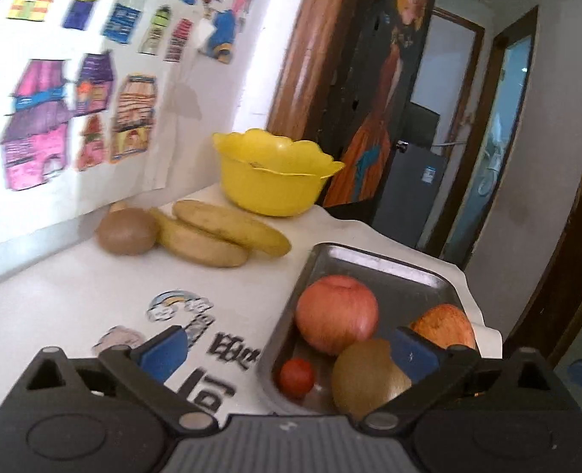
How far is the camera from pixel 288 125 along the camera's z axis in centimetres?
59.6

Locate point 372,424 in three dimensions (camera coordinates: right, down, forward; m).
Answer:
(0.017, 0.038, 0.055)

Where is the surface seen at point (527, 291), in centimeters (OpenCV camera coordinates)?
(87.9, 19.1, 92.7)

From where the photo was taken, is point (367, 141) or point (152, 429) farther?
point (367, 141)

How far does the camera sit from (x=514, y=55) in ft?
5.409

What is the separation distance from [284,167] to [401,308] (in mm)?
363

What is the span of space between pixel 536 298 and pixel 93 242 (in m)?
1.133

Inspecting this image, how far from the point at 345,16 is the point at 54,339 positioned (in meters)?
0.774

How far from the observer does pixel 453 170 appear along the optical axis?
2211mm

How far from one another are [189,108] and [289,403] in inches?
16.59

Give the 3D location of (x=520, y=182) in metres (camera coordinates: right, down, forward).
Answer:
(1.080, -0.266, 1.194)

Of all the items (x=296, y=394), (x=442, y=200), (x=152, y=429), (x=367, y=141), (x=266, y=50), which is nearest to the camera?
(x=152, y=429)

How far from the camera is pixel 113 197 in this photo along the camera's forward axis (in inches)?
13.03

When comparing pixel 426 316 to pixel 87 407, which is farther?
pixel 426 316

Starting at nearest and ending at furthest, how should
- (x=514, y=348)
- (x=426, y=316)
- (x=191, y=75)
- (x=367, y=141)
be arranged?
(x=426, y=316) < (x=191, y=75) < (x=514, y=348) < (x=367, y=141)

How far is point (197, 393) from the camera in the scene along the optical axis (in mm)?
178

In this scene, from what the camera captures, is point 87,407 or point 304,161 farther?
point 304,161

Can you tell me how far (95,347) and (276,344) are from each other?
0.438 ft

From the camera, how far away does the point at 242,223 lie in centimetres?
32.7

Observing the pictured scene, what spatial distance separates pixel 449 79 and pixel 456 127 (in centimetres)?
39.3

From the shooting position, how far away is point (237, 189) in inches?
18.90

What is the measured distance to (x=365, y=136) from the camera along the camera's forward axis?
1045 mm

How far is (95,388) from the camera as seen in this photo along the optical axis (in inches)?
2.89
